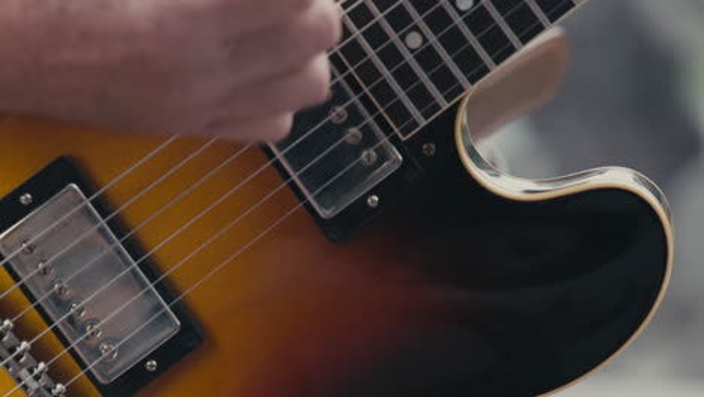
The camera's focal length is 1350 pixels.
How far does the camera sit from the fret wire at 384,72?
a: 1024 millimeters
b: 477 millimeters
b: 477 millimeters
